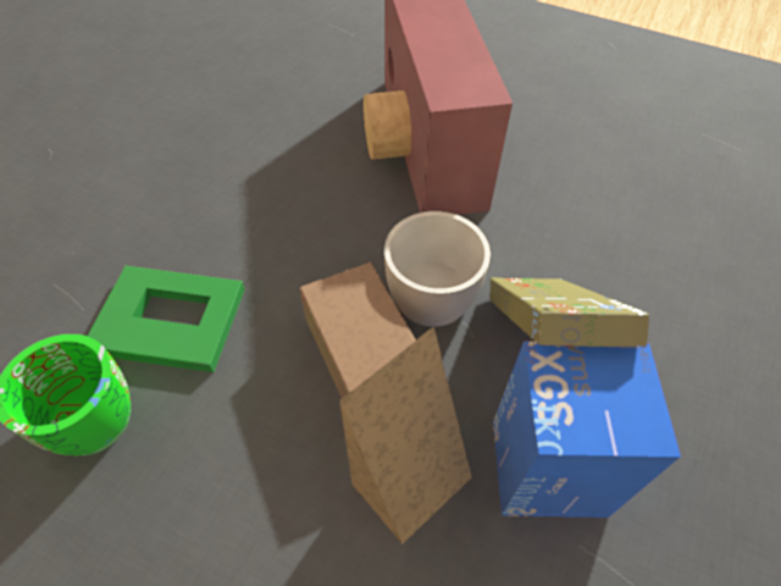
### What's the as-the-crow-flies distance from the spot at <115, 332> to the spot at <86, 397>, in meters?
0.036

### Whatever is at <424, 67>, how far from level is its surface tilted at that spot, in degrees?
1

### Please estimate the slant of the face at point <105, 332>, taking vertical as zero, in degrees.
90

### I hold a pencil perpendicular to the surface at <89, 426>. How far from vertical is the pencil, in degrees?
88

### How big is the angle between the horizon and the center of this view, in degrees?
55

